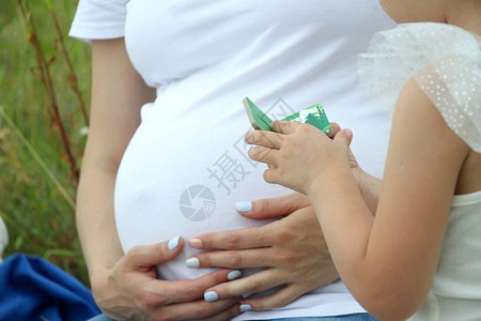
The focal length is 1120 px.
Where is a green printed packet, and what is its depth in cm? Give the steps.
Location: (299, 117)
Opposite edges: (246, 112), (328, 121)
Span in the image = √((328 - 246)² + (121 - 112)²) = 82 px
Physical span ≈ 9.3 cm
Depth = focal length × physical span / span in the image = 1120 × 9.3 / 82 = 127.0 cm
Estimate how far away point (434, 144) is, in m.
1.094
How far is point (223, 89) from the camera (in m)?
1.471
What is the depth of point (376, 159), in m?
1.382
